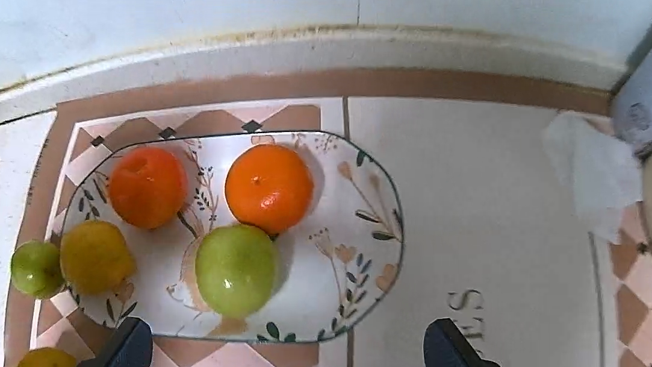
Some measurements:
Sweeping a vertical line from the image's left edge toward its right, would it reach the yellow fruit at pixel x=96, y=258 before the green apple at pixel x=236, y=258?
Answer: yes
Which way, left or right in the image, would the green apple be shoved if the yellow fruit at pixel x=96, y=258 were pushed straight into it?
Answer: right
